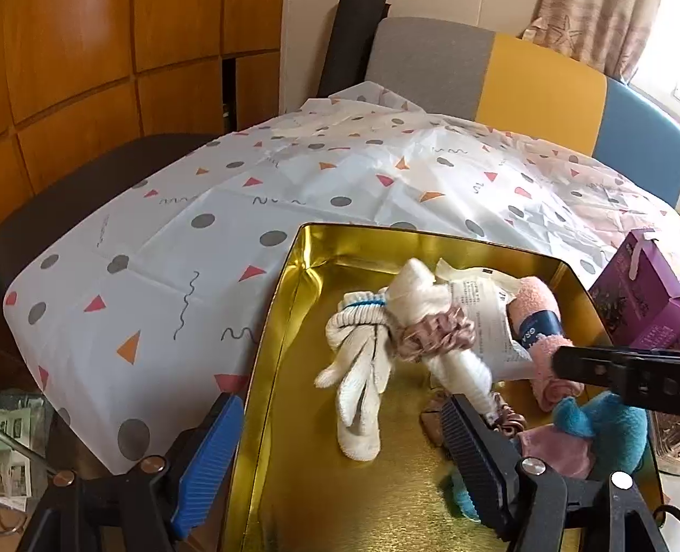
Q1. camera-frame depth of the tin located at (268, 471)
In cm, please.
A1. 17.5 centimetres or so.

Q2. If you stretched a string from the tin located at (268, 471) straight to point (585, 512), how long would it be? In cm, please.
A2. 17.6 centimetres or so.

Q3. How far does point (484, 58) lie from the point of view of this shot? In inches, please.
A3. Around 30.6 inches.

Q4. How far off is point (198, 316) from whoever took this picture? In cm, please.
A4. It's 26.8 centimetres away.

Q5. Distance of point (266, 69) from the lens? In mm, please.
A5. Point (266, 69) sits about 1193 millimetres away.

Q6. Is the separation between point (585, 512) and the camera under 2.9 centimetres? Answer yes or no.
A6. No.

